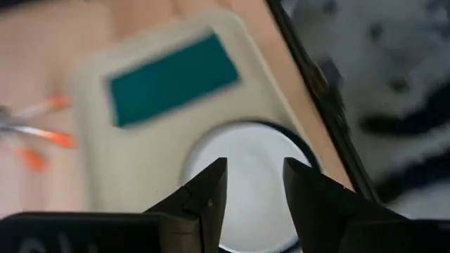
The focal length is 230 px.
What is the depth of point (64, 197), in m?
0.37
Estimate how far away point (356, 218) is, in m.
0.05
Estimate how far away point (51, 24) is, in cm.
50.8
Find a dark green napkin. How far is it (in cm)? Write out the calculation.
Pixel: (193, 71)
Edge pixels: (111, 105), (228, 56)
Apparent size = √((228 - 111)² + (105 - 56)²) = 127 px
Real size ≈ 23.4 cm
Depth = focal length · real size / apparent size = 230 · 23.4 / 127 = 42.4 cm
